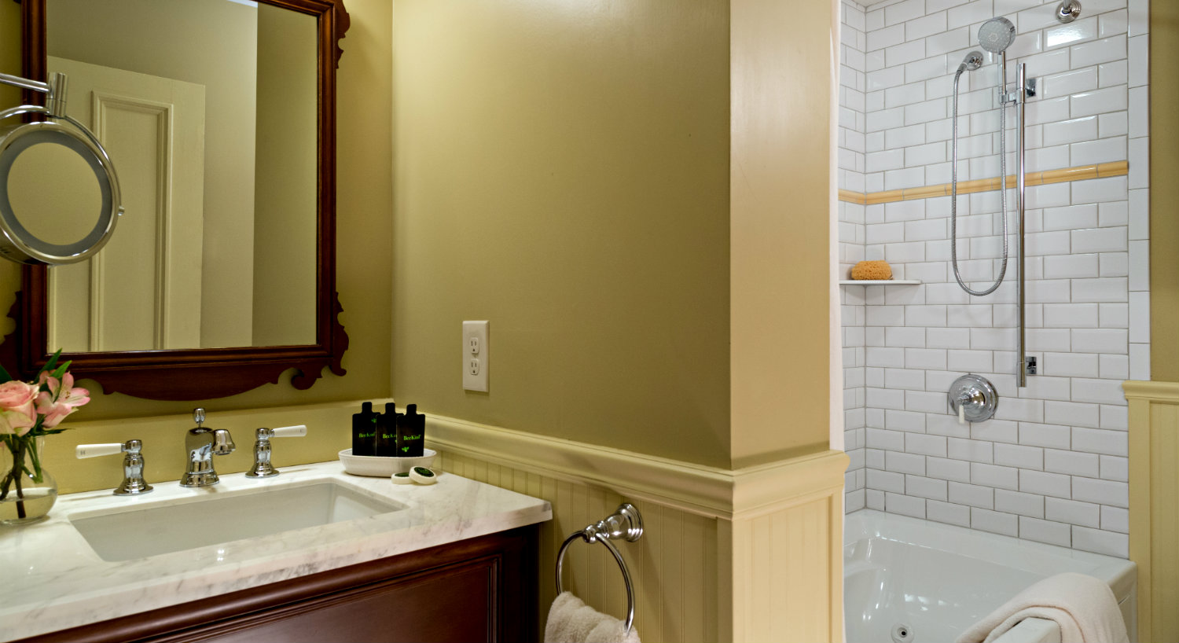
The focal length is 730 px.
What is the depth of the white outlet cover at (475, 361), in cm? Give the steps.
Endpoints: (475, 320), (475, 391)
Physical size ≈ 14.0 cm
Size in pixels = 391 - 320 = 71 px
Depth = focal length · physical size / size in pixels = 730 · 14.0 / 71 = 143.9 cm
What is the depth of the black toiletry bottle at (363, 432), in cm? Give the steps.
Endpoints: (364, 402), (364, 456)
Physical size ≈ 11.1 cm
Size in pixels = 456 - 402 = 54 px
Depth = focal length · physical size / size in pixels = 730 · 11.1 / 54 = 150.1 cm
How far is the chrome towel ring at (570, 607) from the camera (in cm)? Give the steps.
Endpoints: (624, 503), (624, 642)
Physical size ≈ 21.3 cm
Size in pixels = 642 - 503 = 139 px
Depth = focal length · physical size / size in pixels = 730 · 21.3 / 139 = 111.9 cm
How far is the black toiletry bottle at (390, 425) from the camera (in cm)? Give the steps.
Endpoints: (390, 402), (387, 456)
Physical size ≈ 11.1 cm
Size in pixels = √((390 - 387)² + (456 - 402)²) = 54 px
Depth = focal length · physical size / size in pixels = 730 · 11.1 / 54 = 150.1 cm
